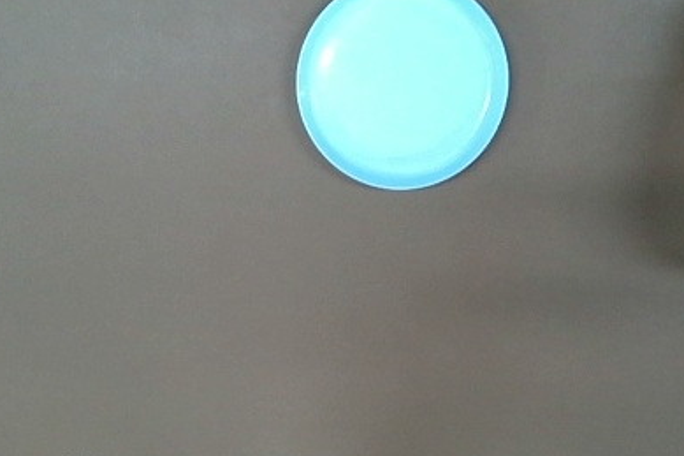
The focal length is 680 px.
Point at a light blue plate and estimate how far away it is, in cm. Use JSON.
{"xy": [403, 78], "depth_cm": 60.4}
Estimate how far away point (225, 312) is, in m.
0.667
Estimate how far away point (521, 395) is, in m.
0.671
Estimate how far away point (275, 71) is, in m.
0.616
